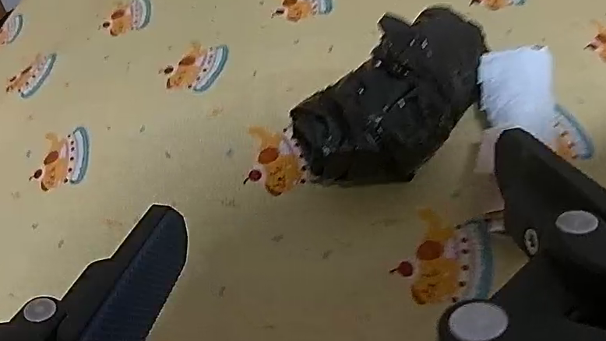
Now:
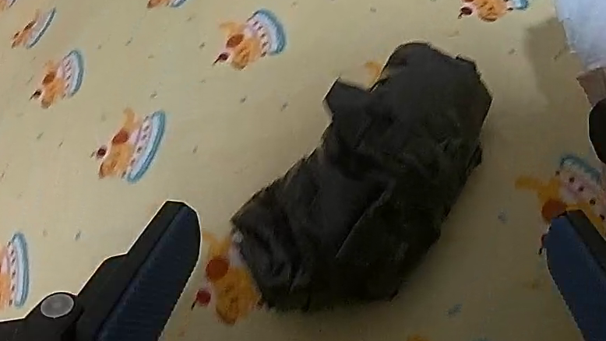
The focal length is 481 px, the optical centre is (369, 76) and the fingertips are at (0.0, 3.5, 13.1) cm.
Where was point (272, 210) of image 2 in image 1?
[326, 102]
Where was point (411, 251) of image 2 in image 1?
[429, 142]
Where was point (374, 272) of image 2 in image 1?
[402, 148]
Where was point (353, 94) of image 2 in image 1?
[398, 24]
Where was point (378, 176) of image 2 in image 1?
[412, 79]
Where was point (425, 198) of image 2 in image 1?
[442, 106]
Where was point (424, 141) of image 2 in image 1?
[445, 64]
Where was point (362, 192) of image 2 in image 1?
[400, 89]
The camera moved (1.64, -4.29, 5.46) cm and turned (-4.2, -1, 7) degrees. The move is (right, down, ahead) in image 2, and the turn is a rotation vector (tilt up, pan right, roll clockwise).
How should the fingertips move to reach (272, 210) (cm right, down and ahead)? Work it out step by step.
In image 1: (326, 102)
Lens distortion: small
Without the rotation = (326, 102) rotated by (4.2, 1, -7) degrees = (336, 71)
Shift in y = 71 − 210 = -139 px
Pixels from centre = 71 − 76 = -5 px
Depth = (focal length × move down − pixels from centre × move ahead) / shift = (481 × (-4.29) − (-5) × 5.46) / (-139) = (-2063.49 − (-27.3)) / (-139) = -2036.19 / (-139) = 14.6 cm
Right of the camera ≈ -3.1 cm
Down from the camera ≈ 4.3 cm
Offset = (right, down, depth) − fingertips = (-3.1, 4.3, 14.6) − (0.0, 3.5, 13.1) = (-3.1, 0.8, 1.5) cm
If I closed now, would that point be between the fingertips? maybe
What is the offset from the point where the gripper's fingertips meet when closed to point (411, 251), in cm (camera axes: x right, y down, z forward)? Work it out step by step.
In image 1: (429, 142)
Lens distortion: small
Without the rotation = (429, 142) rotated by (4.2, 1, -7) degrees = (443, 98)
Shift in y = 98 − 251 = -153 px
Pixels from centre = 98 − 76 = 22 px
Depth = (focal length × move down − pixels from centre × move ahead) / shift = (481 × (-4.29) − 22 × 5.46) / (-153) = (-2063.49 − 120.12) / (-153) = -2183.61 / (-153) = 14.3 cm
Right of the camera ≈ 1.3 cm
Down from the camera ≈ 5.4 cm
Offset = (right, down, depth) − fingertips = (1.3, 5.4, 14.3) − (0.0, 3.5, 13.1) = (1.3, 1.9, 1.2) cm
If I closed now, would that point be between the fingertips? no
